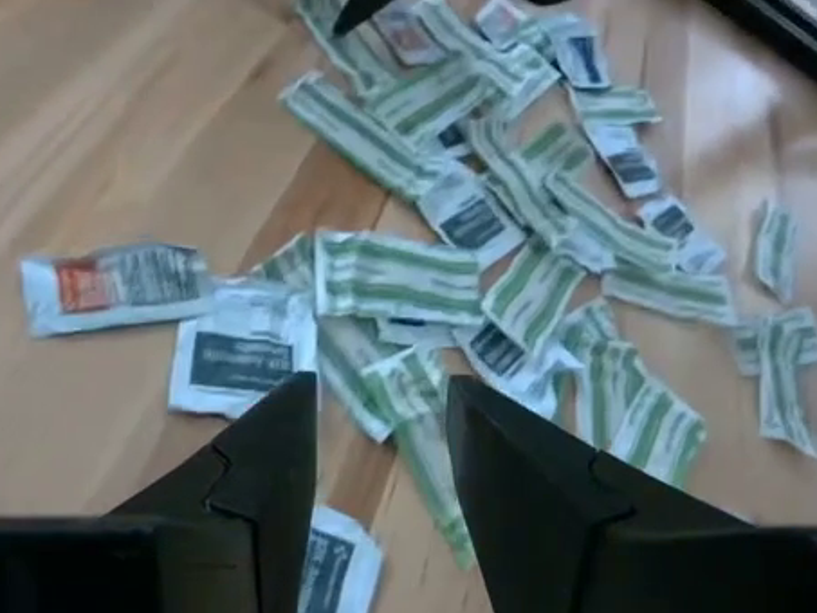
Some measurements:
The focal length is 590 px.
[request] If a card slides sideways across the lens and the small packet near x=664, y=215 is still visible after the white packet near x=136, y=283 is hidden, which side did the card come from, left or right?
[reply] left
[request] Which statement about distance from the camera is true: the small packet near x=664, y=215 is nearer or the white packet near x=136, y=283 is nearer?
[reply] the white packet is nearer
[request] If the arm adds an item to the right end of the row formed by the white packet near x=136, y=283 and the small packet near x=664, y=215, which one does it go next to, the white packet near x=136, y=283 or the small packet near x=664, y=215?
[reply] the small packet
